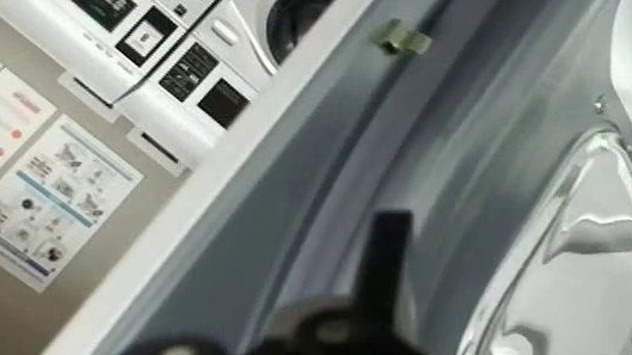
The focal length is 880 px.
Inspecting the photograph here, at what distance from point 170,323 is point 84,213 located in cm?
448.6

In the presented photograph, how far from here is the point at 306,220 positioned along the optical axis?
0.256 meters

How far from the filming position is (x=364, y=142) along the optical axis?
0.853 ft

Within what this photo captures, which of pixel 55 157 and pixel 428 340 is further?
pixel 55 157

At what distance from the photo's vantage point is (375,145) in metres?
0.261

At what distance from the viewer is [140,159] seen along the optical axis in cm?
462.0

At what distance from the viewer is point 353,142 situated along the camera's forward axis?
26.0 centimetres

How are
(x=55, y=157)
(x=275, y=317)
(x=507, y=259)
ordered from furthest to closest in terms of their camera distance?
1. (x=55, y=157)
2. (x=507, y=259)
3. (x=275, y=317)

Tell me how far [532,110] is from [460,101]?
0.170 ft

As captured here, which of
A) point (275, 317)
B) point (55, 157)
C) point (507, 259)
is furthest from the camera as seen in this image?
point (55, 157)

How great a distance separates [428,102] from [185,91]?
12.051 ft

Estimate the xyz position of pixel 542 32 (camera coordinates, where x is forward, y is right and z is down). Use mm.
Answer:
(285, 76, -49)

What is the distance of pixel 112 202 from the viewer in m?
4.615

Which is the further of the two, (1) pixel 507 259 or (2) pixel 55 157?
(2) pixel 55 157

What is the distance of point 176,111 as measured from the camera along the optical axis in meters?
3.883

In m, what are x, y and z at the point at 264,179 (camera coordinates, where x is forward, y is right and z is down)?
(0.244, -0.013, 0.001)

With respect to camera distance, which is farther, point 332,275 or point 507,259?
point 507,259

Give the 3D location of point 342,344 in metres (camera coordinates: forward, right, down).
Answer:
(0.114, 0.004, 0.021)

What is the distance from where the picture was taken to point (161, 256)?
232 millimetres

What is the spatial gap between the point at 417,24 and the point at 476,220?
0.084 meters

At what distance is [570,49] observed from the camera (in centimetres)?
31.0

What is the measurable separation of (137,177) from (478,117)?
444.4 cm
